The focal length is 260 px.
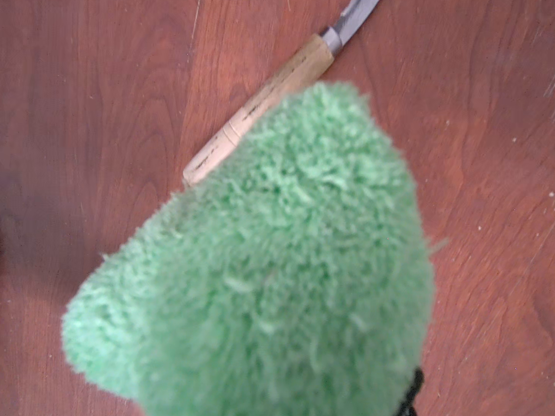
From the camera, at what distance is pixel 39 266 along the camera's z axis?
260 millimetres

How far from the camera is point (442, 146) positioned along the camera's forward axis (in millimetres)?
171

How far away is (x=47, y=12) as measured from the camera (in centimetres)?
21.0

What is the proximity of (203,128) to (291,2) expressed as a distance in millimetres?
104

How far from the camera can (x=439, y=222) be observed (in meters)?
0.181

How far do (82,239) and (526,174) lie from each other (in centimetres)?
35.9

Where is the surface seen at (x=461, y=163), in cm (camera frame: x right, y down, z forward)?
(12.8, -2.9, 17.1)

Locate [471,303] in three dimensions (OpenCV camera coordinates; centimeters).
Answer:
(14.8, 6.7, 18.9)

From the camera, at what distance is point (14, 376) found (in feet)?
0.975

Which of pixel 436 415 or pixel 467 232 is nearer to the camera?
pixel 467 232

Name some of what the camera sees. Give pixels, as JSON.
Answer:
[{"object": "rag", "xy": [274, 273]}]

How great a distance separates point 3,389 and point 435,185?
47.7 centimetres

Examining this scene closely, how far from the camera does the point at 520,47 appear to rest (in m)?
0.152

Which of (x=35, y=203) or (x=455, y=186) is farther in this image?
(x=35, y=203)

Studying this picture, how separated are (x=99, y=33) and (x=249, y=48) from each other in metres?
0.122

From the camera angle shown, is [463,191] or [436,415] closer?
[463,191]

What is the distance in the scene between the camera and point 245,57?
18.7 cm

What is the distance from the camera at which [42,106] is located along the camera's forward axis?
22.7cm
